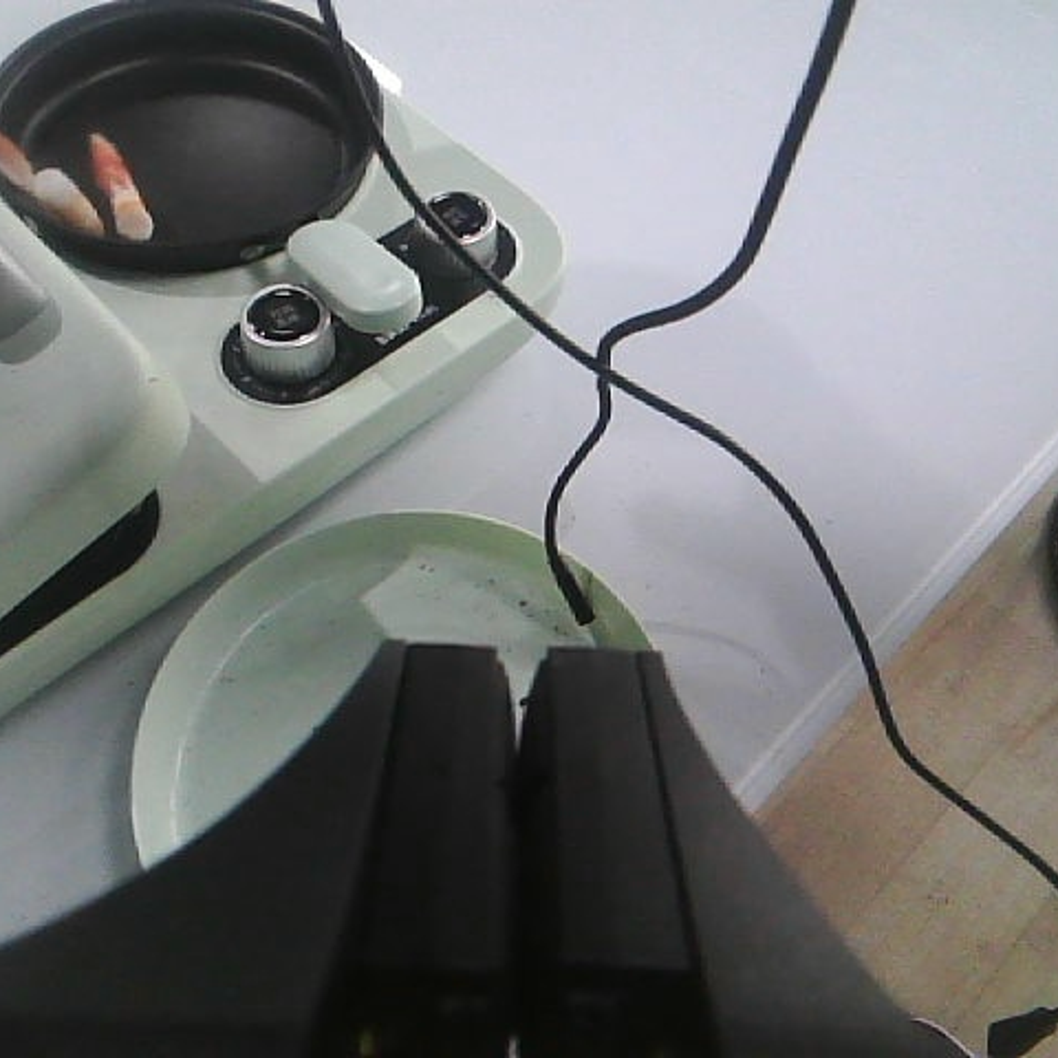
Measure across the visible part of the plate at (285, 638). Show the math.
Actual size ≈ 15.8 cm
Edges: (137, 738), (543, 562)
Size in pixels = √((543 − 137)² + (738 − 562)²) = 443 px
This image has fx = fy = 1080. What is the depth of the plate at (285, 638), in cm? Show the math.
Distance from the camera = focal length × actual size / size in pixels = 1080 × 15.8 / 443 = 38.5 cm
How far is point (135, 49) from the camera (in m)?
0.511
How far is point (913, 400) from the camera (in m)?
0.497
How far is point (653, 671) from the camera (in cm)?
10.7
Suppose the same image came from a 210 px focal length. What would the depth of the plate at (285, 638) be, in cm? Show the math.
Distance from the camera = focal length × actual size / size in pixels = 210 × 15.8 / 443 = 7.5 cm
